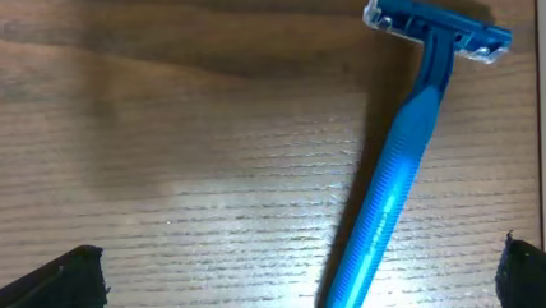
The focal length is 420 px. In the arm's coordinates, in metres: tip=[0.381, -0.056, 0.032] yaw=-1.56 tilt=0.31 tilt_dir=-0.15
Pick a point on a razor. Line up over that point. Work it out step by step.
Razor: pixel (449, 33)
Going straight down, the gripper lands at: (284, 201)
Offset right in the picture ≈ 0.048 m
Offset up in the picture ≈ 0.053 m
Picture right, in the arm's axes = (cos(yaw), sin(yaw)) = (cos(-1.56), sin(-1.56)) = (0.011, -1.000)
Picture up, in the arm's axes = (-sin(yaw), cos(yaw)) = (1.000, 0.011)
Move = offset right × picture right + offset up × picture up = 0.048 × (0.011, -1.000) + 0.053 × (1.000, 0.011) = (0.054, -0.047) m
Target = tip + move = (0.381, -0.056) + (0.054, -0.047) = (0.435, -0.103) m
Distance to move = √(0.054² + (-0.047)²) = 0.072 m
Lined up before moving (within 0.02 m)? 0.072 ≥ 0.02, so no
